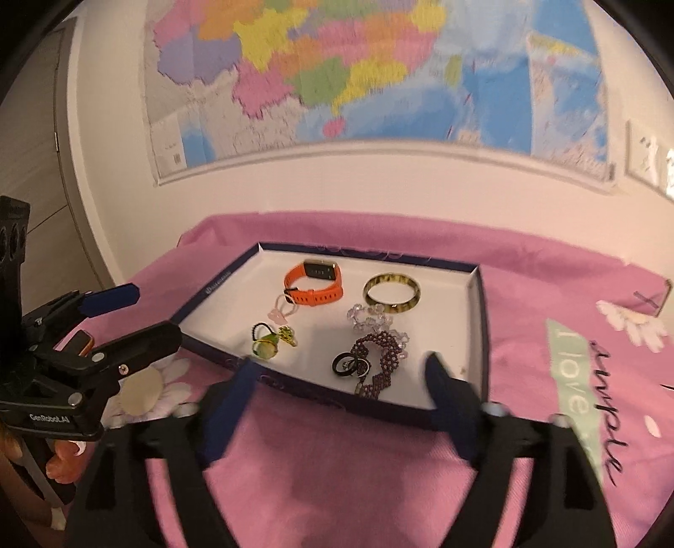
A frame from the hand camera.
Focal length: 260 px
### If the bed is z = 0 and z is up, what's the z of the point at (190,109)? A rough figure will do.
Relative to the bed, the height of the point at (190,109) is 29 cm.

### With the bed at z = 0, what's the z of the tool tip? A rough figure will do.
To bring its tips level with the bed, the hand must descend 7 cm.

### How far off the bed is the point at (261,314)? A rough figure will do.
Measured up from the bed, the point at (261,314) is at 0 cm.

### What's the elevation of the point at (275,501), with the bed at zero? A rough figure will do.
Measured up from the bed, the point at (275,501) is at 0 cm.

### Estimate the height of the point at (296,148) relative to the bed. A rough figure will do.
Measured up from the bed, the point at (296,148) is at 15 cm.

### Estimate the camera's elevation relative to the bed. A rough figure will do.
The lens's height over the bed is 18 cm.

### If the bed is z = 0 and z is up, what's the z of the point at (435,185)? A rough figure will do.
Relative to the bed, the height of the point at (435,185) is 9 cm.

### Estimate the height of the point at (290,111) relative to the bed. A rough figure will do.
The point at (290,111) is 21 cm above the bed.

